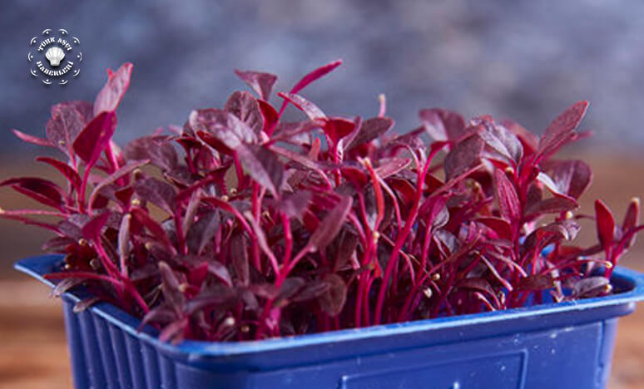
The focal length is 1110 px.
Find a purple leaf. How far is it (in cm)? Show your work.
Location: (222, 127)
Endpoints: (190, 115), (257, 140)
Size in the image = √((257 - 190)² + (140 - 115)²) = 72 px
Physical size ≈ 1.5 cm
Depth = focal length · physical size / size in the image = 1110 · 1.5 / 72 = 23.1 cm
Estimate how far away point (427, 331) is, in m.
0.24
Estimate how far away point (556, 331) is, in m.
0.26
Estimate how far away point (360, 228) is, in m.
0.24
